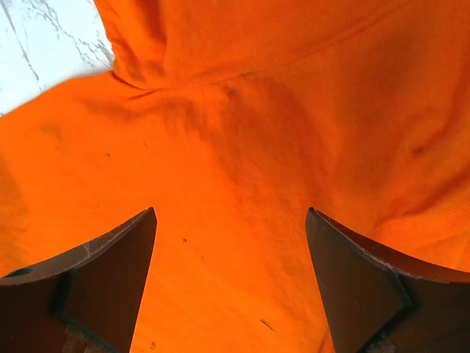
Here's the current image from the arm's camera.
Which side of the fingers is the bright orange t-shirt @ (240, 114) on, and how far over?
0.7 centimeters right
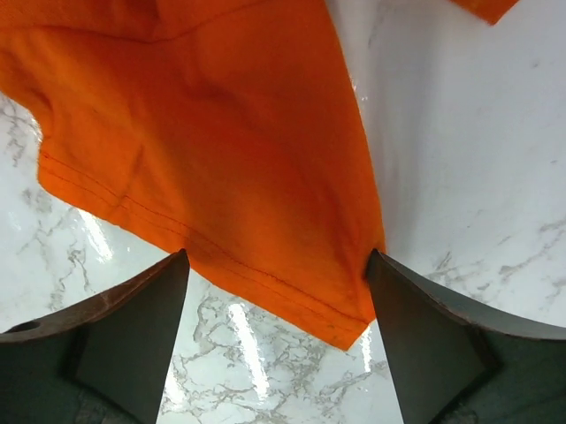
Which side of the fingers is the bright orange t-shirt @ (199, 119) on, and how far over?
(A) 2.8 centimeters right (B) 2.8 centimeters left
B
